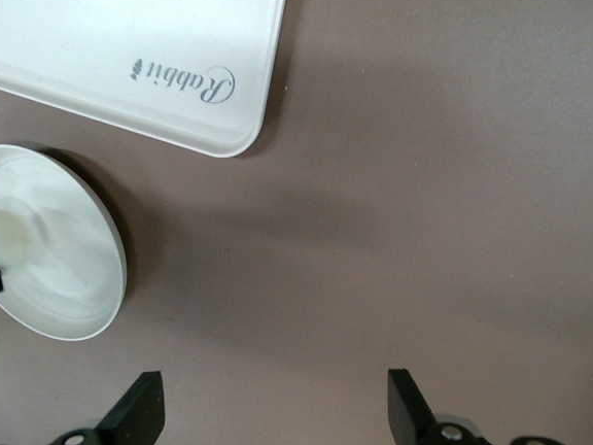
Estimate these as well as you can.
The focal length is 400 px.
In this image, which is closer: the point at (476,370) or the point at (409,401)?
The point at (409,401).
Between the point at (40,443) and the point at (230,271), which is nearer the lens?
The point at (230,271).
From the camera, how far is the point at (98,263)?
Around 15.1 inches.
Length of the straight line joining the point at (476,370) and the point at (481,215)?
Around 5.0 inches.
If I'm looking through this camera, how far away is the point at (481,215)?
Around 10.6 inches.
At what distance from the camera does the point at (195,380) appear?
Around 16.0 inches.
